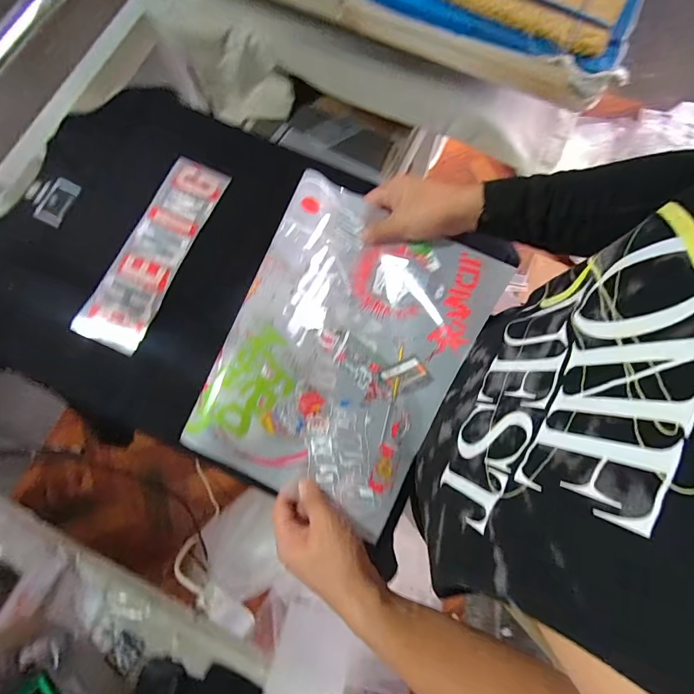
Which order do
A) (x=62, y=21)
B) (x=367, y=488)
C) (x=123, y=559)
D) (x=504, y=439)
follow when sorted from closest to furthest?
(x=504, y=439), (x=367, y=488), (x=62, y=21), (x=123, y=559)

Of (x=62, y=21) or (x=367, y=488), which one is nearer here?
(x=367, y=488)

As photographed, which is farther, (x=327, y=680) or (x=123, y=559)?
(x=123, y=559)

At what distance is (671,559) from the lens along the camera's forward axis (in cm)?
14.9

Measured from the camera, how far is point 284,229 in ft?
1.524

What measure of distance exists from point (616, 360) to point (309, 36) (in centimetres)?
61.8

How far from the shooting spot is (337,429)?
0.446 metres

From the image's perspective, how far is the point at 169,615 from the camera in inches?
21.11

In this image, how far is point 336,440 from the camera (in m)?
0.439

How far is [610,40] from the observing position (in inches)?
16.71

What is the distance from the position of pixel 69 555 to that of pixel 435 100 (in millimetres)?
799

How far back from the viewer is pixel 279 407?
1.426 ft

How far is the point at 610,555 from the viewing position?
0.551ft

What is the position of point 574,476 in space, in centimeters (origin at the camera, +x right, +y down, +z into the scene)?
(11.5, 6.6, 20.3)

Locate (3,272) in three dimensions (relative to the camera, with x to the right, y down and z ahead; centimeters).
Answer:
(-44.0, -9.5, 51.4)

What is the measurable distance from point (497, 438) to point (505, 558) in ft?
0.278

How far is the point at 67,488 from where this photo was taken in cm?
131.9

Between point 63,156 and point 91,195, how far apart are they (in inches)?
2.27

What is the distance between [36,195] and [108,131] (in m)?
0.128

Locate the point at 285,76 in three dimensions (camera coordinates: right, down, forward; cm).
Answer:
(-9.5, -41.8, 62.0)

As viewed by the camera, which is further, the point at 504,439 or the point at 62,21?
the point at 62,21

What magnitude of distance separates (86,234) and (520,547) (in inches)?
24.44

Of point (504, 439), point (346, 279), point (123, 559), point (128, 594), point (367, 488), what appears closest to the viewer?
point (504, 439)
